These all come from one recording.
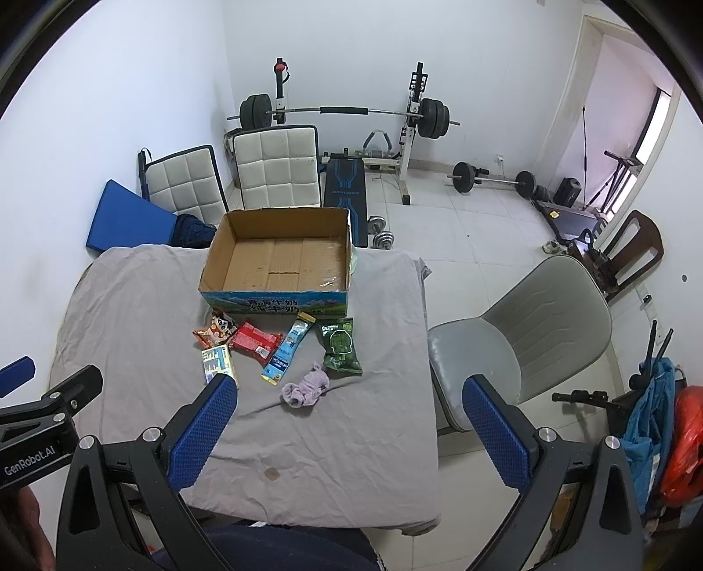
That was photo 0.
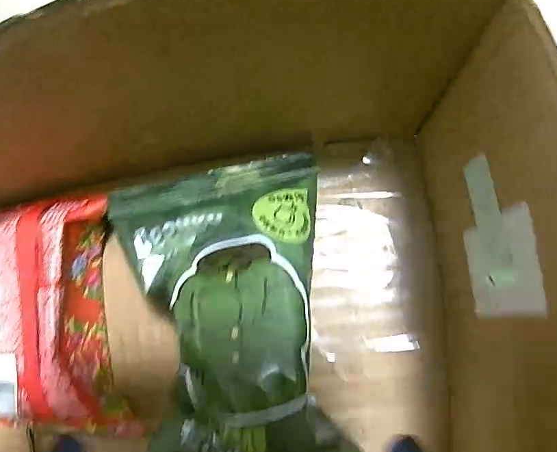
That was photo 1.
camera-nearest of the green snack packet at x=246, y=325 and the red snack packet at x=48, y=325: the green snack packet
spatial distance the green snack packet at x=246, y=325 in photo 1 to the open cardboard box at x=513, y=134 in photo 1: 93 mm
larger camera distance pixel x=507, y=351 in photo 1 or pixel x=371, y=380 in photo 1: pixel x=371, y=380 in photo 1
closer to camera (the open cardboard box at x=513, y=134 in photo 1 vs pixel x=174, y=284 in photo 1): the open cardboard box at x=513, y=134 in photo 1
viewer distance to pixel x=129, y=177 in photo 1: 174 mm
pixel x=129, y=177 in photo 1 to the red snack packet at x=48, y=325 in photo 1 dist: 71 mm
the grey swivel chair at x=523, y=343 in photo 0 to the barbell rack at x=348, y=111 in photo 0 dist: 1797 mm
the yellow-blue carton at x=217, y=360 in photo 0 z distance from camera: 541 mm
